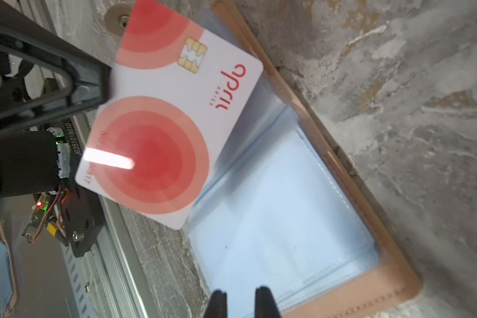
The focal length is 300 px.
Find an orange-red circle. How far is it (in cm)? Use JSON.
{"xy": [142, 129], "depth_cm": 11.8}
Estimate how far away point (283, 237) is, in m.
0.136
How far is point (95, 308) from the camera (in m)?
0.298
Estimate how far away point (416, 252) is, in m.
0.109
